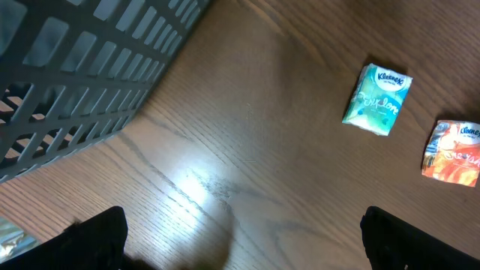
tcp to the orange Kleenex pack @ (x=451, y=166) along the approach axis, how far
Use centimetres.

17.2cm

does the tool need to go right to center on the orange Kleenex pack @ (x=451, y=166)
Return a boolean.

true

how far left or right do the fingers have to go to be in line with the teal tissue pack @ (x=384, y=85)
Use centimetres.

right by 16.5cm

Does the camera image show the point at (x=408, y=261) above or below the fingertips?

below

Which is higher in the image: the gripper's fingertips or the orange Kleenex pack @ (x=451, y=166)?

the orange Kleenex pack @ (x=451, y=166)

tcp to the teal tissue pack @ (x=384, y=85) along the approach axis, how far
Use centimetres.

20.7cm

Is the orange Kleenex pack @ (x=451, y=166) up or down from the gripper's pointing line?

down

